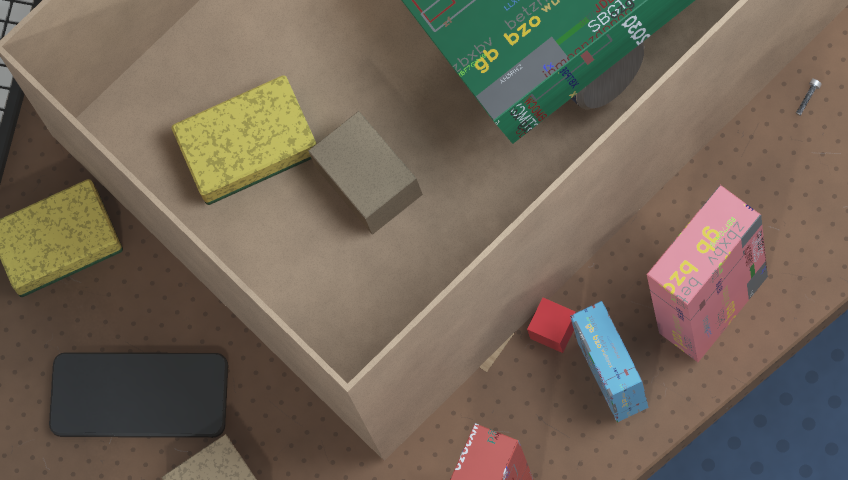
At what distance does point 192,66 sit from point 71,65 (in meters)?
0.126

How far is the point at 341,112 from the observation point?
10.423ft

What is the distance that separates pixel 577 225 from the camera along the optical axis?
119.03 inches

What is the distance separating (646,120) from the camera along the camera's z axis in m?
2.960

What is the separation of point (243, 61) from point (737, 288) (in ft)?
1.543

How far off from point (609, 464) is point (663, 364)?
9.3 cm

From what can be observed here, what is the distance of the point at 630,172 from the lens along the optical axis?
302.9cm

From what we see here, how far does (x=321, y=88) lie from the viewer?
3185 millimetres

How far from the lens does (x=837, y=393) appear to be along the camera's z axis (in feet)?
12.574

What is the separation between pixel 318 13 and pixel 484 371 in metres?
0.341

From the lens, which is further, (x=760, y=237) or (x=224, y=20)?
(x=224, y=20)

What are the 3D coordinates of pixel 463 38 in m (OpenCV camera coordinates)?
(0.031, -0.159, 3.036)

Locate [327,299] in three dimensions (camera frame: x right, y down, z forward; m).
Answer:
(-0.079, 0.048, 3.131)

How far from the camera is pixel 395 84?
317.9 centimetres

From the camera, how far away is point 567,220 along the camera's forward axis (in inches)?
117.83

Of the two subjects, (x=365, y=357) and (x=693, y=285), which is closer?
(x=693, y=285)

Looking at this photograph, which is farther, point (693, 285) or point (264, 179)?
point (264, 179)

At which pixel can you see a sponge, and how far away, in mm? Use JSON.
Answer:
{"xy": [56, 238], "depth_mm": 3146}
